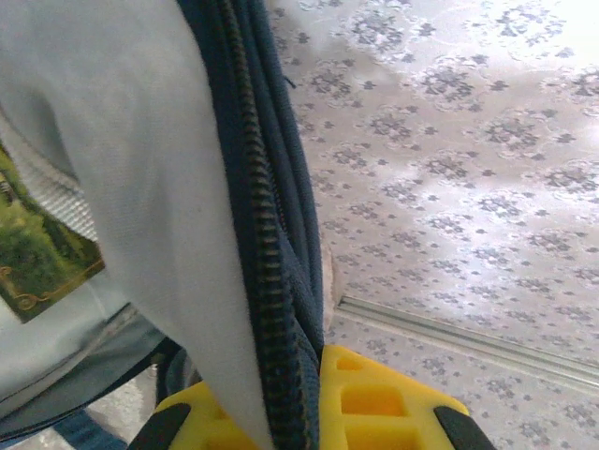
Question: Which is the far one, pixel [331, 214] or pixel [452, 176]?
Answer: I'd go with pixel [331, 214].

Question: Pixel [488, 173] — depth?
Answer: 17.4 inches from the camera.

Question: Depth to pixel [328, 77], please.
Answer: 16.8 inches.

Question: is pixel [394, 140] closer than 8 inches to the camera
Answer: no

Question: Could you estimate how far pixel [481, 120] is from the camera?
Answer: It's 15.3 inches away.

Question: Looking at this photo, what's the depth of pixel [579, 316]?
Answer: I'd estimate 23.4 inches.

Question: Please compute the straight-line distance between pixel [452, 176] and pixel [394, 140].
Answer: I get 3.5 inches.

